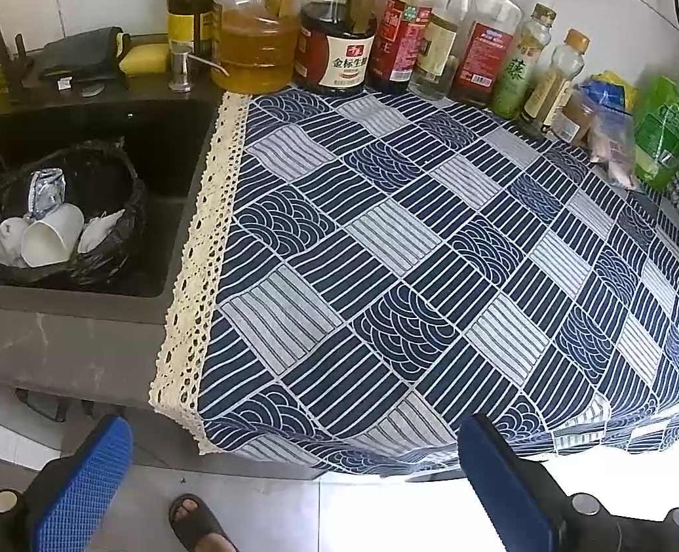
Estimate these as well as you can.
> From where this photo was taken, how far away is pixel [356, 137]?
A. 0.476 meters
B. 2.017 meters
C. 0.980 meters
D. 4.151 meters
A
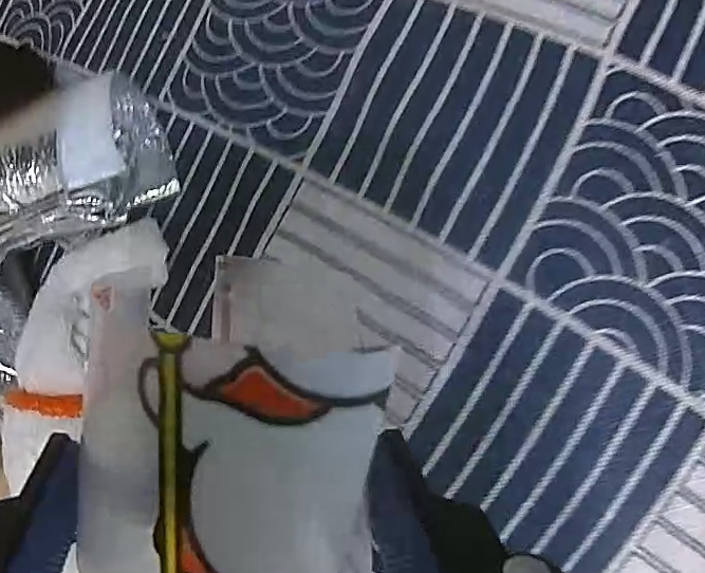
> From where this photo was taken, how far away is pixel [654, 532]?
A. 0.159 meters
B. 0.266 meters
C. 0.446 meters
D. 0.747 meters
A
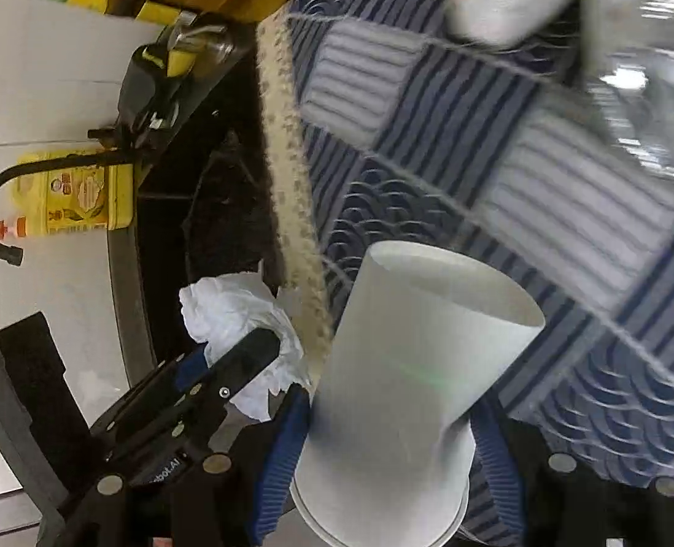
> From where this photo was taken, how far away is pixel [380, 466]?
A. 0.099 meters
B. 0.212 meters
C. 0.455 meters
A
